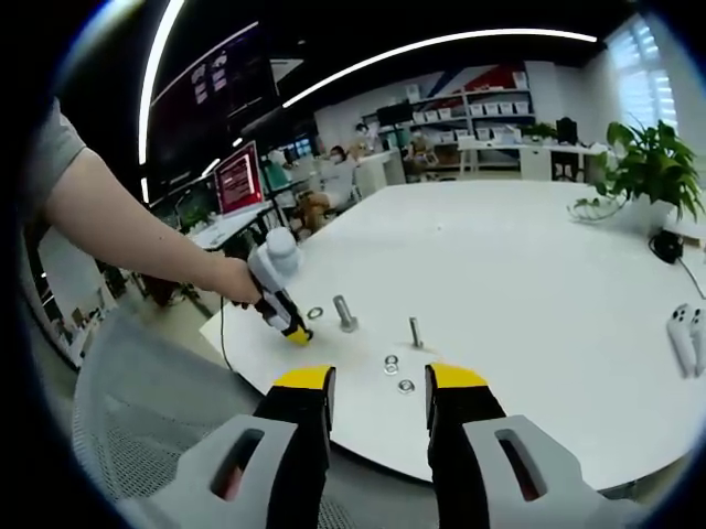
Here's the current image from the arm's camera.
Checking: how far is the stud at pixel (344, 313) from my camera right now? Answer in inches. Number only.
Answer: 15.2
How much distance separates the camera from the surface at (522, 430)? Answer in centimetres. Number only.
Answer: 4.5
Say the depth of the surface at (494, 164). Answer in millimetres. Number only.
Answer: 3987
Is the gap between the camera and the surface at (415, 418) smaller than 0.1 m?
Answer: Nope
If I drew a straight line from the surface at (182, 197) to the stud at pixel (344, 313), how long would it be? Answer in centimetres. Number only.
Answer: 530.8
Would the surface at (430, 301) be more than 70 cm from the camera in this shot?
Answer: Nope
